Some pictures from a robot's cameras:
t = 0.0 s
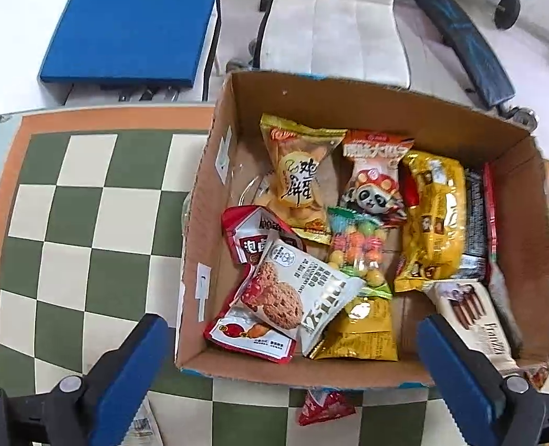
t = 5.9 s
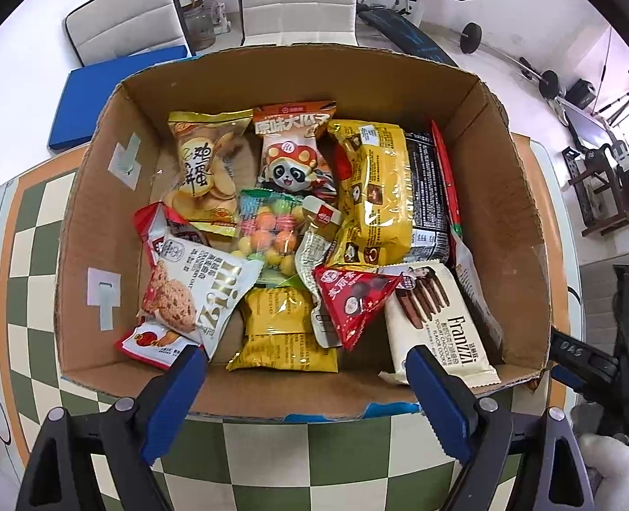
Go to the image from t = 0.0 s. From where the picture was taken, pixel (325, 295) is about twenty-eight centimetres away.
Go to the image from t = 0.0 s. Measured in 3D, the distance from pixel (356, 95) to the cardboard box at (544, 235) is twenty-five centimetres.
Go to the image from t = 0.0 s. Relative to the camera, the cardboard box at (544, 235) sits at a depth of twenty-five centimetres.
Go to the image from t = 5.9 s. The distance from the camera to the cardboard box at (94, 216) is seventeen centimetres.
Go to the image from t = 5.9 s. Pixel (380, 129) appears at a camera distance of twenty-four centimetres.
